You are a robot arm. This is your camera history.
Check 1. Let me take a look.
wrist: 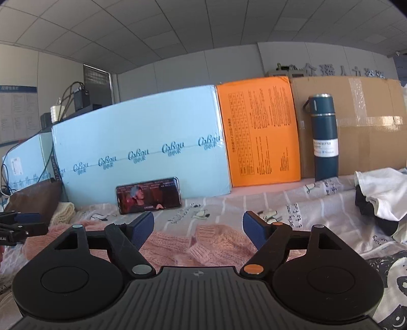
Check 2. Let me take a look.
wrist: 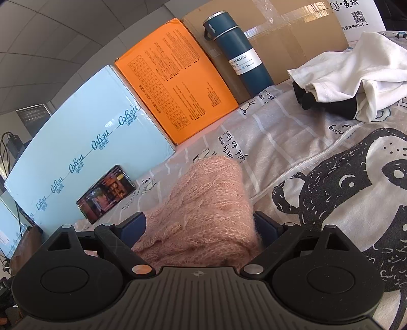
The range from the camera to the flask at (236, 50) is 33.2cm.
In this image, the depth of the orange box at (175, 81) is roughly 43.1cm.
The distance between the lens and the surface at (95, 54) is 313.5cm.
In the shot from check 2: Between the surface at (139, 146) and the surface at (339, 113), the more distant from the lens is the surface at (139, 146).
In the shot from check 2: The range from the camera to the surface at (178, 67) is 41.5cm.
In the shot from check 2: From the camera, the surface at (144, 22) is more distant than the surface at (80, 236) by 293.0cm.
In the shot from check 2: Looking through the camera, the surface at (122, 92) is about 38.7cm away.
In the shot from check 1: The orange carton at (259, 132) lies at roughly 47.2cm from the camera.
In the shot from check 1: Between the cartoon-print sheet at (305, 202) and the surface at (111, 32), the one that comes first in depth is the cartoon-print sheet at (305, 202).
